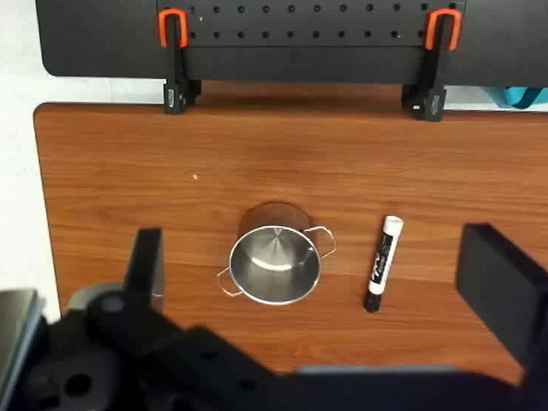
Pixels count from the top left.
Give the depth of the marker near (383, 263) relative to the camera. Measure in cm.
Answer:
64.5 cm, roughly.
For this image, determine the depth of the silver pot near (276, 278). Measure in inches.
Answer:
Roughly 25.5 in.
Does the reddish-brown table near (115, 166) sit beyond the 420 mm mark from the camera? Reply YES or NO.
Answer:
YES
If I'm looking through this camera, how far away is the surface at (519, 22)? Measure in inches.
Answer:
I'd estimate 21.6 in.
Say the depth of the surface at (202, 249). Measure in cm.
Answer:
Around 66.3 cm.
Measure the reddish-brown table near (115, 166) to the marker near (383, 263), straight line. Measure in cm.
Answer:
Approximately 33.0 cm.
